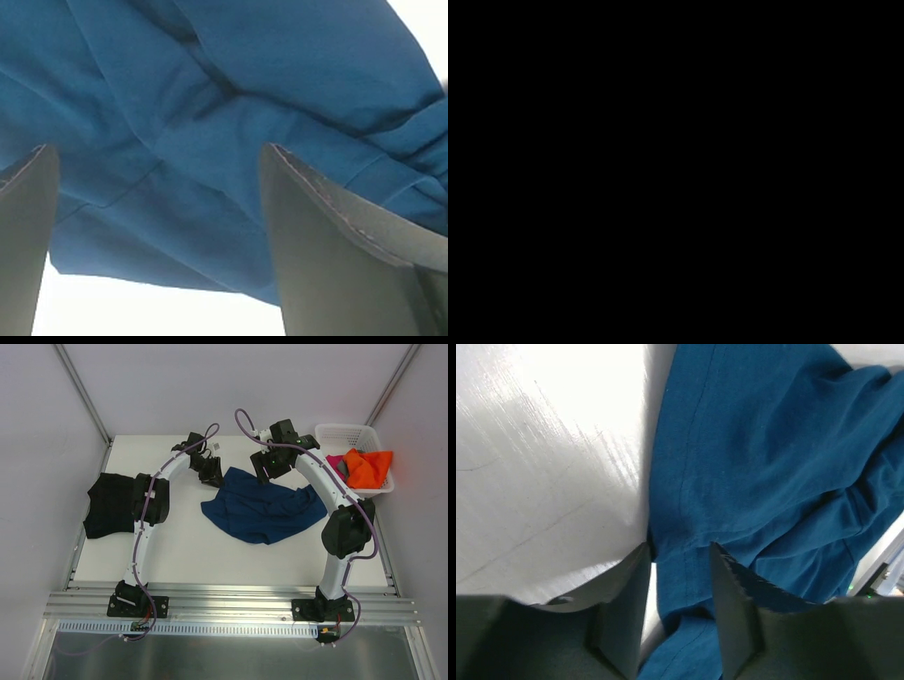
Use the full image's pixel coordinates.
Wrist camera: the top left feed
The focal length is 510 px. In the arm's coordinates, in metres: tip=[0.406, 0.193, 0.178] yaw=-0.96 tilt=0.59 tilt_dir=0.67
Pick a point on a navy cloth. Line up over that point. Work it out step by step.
Navy cloth: pixel (130, 8)
Spot straight below the gripper: (167, 62)
Offset right in the image ~ -0.021 m
Offset up in the image ~ 0.031 m
Image right, in the arm's axes = (cos(yaw), sin(yaw)) = (cos(-0.96), sin(-0.96)) = (0.574, -0.819)
Image up, in the arm's axes = (-sin(yaw), cos(yaw)) = (0.819, 0.574)
Move = offset right * image right + offset up * image up = -0.021 * (0.574, -0.819) + 0.031 * (0.819, 0.574) = (0.013, 0.035) m
New position = tip + move = (0.406, 0.193) + (0.013, 0.035) = (0.419, 0.228) m
Distance to move = sqrt(0.013**2 + 0.035**2) = 0.037 m
Lined up to begin with (within 0.02 m)? 0.037 >= 0.02, so no
